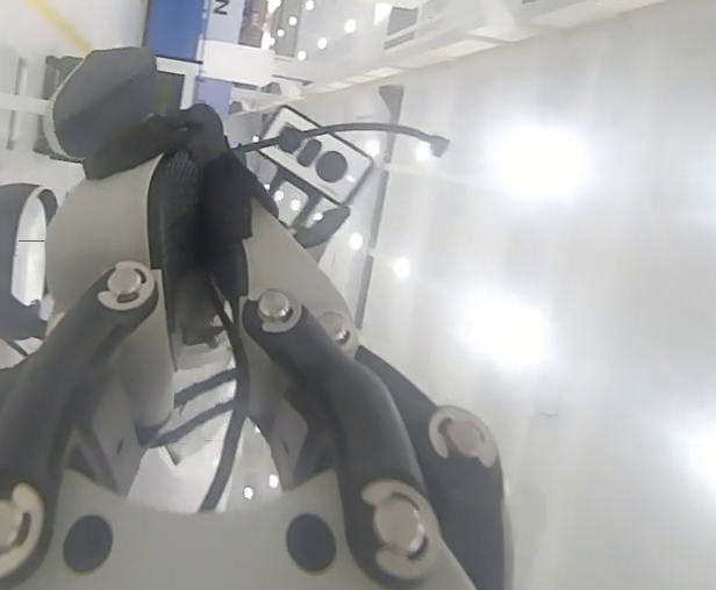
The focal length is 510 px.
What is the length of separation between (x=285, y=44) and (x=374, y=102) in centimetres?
143.8

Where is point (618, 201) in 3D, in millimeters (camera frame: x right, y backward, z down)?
(1881, -4573, -803)

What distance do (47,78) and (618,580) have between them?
16.380ft

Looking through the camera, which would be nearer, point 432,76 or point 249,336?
point 249,336

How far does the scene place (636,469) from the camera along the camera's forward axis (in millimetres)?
4535

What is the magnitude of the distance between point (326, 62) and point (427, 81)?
1.510 m

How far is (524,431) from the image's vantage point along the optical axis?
5.213 metres

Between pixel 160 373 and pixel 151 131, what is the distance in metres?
0.059

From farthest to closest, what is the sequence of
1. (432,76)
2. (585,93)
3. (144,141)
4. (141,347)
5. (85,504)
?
(432,76), (585,93), (144,141), (141,347), (85,504)

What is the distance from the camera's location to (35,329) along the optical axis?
215.8 centimetres

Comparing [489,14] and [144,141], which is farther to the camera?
[489,14]

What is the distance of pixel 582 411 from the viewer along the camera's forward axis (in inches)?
190.42

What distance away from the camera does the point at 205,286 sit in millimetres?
127

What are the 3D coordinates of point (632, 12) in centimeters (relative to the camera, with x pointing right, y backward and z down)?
(215.4, -453.1, -234.3)

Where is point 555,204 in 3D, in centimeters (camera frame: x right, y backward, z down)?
(158.4, -498.4, -85.3)

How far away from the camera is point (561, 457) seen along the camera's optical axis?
16.294 feet

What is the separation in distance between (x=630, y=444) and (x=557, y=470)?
0.641 metres

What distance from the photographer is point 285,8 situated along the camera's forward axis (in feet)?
20.101

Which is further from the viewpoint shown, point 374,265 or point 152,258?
point 374,265

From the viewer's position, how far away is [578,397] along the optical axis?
4865mm

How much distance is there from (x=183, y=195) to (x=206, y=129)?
1.9 centimetres

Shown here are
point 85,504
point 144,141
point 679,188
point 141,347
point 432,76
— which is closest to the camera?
point 85,504

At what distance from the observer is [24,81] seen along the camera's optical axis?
2151 millimetres
